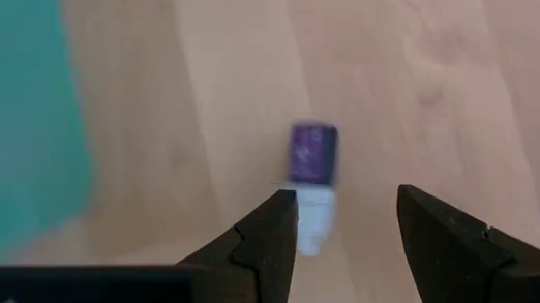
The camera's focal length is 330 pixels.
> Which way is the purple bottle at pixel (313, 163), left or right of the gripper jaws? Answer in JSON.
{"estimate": "left"}
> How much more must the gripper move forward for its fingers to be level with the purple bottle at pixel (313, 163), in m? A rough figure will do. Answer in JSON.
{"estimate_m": 0.02}
